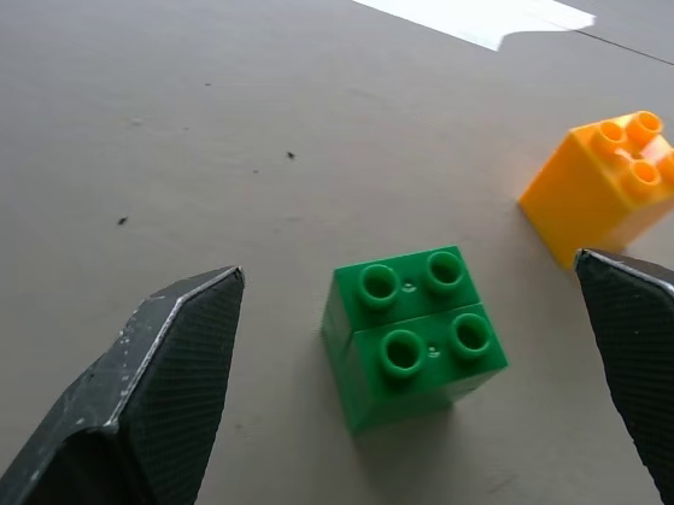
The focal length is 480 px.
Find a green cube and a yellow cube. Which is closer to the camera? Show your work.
Green cube: pixel (412, 336), depth ≈ 10.4 cm
Yellow cube: pixel (608, 191), depth ≈ 14.5 cm
Depths: 10.4 < 14.5
Closer: green cube
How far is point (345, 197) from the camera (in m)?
0.161
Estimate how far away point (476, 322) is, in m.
0.109
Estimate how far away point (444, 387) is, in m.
0.104
